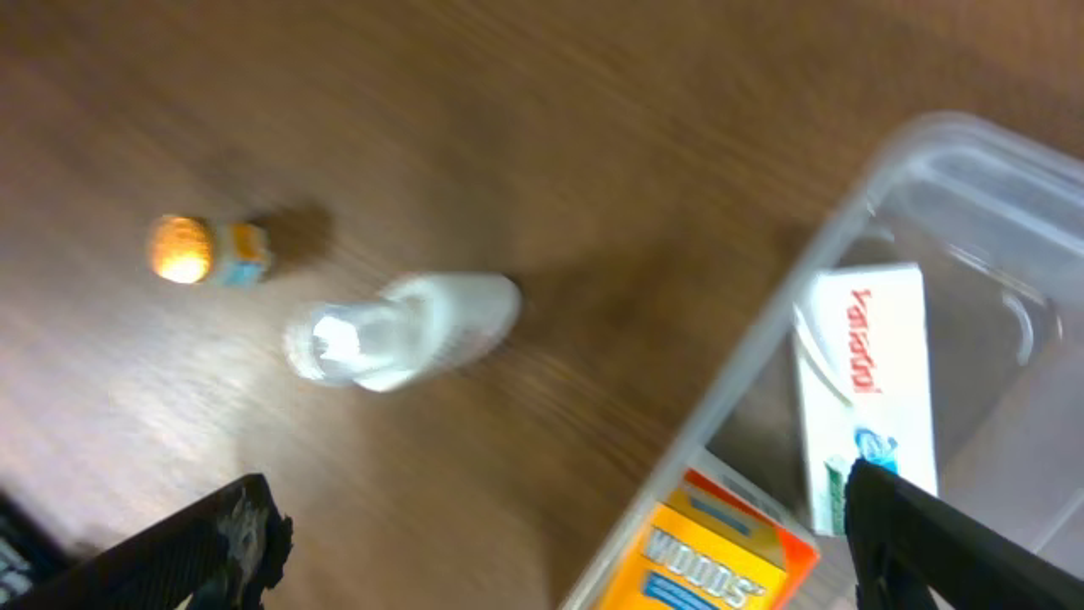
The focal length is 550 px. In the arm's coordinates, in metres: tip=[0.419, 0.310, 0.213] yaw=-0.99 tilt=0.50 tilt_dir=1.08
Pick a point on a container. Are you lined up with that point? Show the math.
Container: pixel (1003, 256)
Where the gripper would land: (638, 368)
Offset right in the picture ≈ 0.169 m
Offset up in the picture ≈ 0.058 m
Picture right, in the arm's axes = (cos(yaw), sin(yaw)) = (cos(-0.99), sin(-0.99)) = (0.549, -0.836)
Picture up, in the arm's axes = (-sin(yaw), cos(yaw)) = (0.836, 0.549)
Move = offset right × picture right + offset up × picture up = 0.169 × (0.549, -0.836) + 0.058 × (0.836, 0.549) = (0.141, -0.109) m
Target = tip + move = (0.419, 0.310) + (0.141, -0.109) = (0.560, 0.201) m
Distance to move = √(0.141² + (-0.109)²) = 0.178 m
Lined up (within 0.02 m)? 0.178 ≥ 0.02, so no
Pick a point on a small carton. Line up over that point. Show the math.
Small carton: pixel (859, 312)
Where the gripper would land: (638, 368)
Offset right in the picture ≈ 0.100 m
Offset up in the picture ≈ 0.031 m
Picture right, in the arm's axes = (cos(yaw), sin(yaw)) = (cos(-0.99), sin(-0.99)) = (0.549, -0.836)
Picture up, in the arm's axes = (-sin(yaw), cos(yaw)) = (0.836, 0.549)
Move = offset right × picture right + offset up × picture up = 0.100 × (0.549, -0.836) + 0.031 × (0.836, 0.549) = (0.081, -0.067) m
Target = tip + move = (0.419, 0.310) + (0.081, -0.067) = (0.500, 0.243) m
Distance to move = √(0.081² + (-0.067)²) = 0.105 m
Lined up already (within 0.02 m)? 0.105 ≥ 0.02, so no
